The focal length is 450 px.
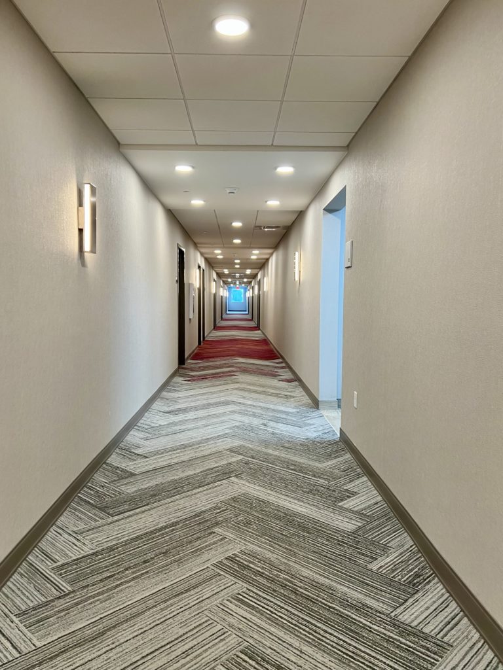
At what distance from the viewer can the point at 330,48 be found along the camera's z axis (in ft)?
7.41

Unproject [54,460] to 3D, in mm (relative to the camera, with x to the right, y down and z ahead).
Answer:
(-1048, 671, 2406)

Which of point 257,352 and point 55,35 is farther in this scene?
point 257,352

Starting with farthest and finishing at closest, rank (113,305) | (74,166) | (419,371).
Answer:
1. (113,305)
2. (74,166)
3. (419,371)

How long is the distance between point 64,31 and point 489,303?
2228 millimetres

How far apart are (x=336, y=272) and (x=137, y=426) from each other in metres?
2.58

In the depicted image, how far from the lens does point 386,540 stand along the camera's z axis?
2.26m

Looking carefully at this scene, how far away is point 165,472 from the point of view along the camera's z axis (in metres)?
3.13

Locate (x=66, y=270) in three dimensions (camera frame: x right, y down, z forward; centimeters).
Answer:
(-105, -37, 257)

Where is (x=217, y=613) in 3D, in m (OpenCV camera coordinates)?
(-0.13, 1.06, 1.71)

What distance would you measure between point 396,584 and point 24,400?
1.81 m

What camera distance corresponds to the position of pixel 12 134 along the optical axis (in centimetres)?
194

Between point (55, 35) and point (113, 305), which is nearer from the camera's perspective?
point (55, 35)

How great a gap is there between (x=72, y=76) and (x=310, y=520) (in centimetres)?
282

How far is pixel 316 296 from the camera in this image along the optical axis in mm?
5238

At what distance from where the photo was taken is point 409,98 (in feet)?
7.84

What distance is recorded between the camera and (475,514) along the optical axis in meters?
1.65

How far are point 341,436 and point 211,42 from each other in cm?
300

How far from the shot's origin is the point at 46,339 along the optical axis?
2.29 meters

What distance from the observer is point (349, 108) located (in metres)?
2.97

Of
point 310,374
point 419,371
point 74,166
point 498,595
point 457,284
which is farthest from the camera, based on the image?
point 310,374

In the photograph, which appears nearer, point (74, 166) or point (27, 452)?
point (27, 452)

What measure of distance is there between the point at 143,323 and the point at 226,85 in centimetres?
261
